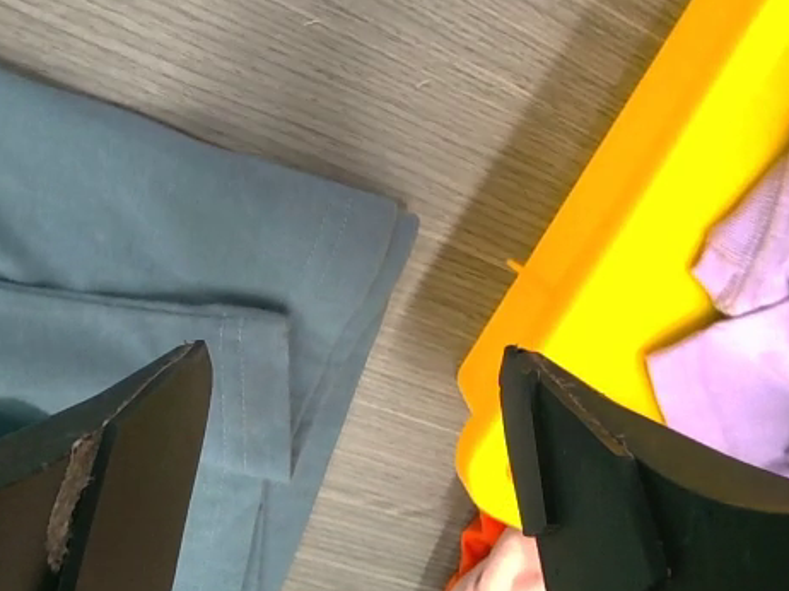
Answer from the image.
Would lifting the yellow bin at (786,33) straight up in the picture leave it on the left side of the image?
No

Would a person facing the camera need to reach to their left to get the grey cloth at (736,388)?
Yes

